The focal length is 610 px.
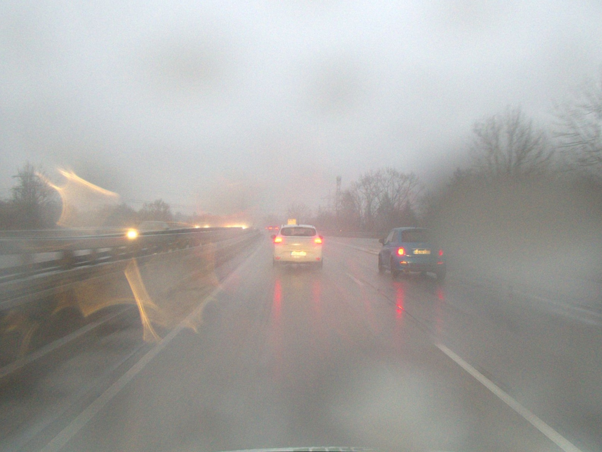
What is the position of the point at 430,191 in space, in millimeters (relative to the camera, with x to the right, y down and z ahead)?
(3637, -927, 17026)

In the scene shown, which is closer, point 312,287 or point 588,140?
point 312,287

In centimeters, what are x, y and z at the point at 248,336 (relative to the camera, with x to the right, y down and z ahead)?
(-71, 142, 823)

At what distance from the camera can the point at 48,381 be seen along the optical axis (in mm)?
6059

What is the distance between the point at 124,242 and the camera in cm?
1263

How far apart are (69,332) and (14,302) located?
0.98 meters

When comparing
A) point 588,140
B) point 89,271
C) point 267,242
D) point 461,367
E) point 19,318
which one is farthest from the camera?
point 588,140

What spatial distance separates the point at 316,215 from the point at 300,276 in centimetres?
195

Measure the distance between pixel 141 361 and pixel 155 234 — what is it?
10.8m

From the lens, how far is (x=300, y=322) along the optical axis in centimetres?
1946

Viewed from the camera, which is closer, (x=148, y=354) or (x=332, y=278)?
(x=148, y=354)

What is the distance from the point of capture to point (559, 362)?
6934mm

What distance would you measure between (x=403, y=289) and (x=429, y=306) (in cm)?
85

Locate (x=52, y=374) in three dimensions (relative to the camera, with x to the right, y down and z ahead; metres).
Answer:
(-2.57, 1.47, 6.33)

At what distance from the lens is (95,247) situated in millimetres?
10809

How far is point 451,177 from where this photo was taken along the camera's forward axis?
17030mm

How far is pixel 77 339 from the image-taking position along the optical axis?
25.3 feet

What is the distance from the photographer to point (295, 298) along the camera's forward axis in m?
19.5

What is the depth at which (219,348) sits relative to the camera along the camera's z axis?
7587 millimetres

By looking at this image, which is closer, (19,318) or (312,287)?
(19,318)

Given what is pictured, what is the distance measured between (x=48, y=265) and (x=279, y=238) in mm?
9980

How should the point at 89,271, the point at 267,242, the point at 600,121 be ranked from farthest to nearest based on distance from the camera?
the point at 600,121, the point at 267,242, the point at 89,271

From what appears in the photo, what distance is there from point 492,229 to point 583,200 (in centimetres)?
1201
